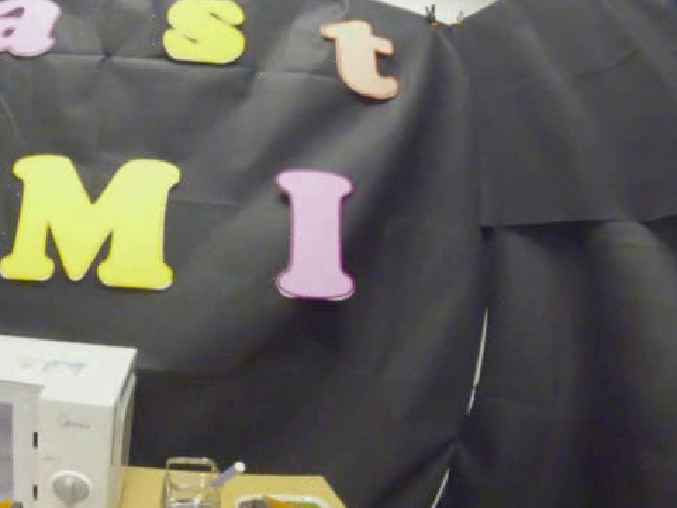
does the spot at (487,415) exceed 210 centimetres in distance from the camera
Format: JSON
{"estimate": false}
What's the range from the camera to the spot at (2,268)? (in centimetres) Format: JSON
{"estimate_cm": 71}
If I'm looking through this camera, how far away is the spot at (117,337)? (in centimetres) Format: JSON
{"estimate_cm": 79}
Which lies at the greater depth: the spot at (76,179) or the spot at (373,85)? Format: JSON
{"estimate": "spot at (373,85)"}
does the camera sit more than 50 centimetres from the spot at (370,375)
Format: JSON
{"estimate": true}
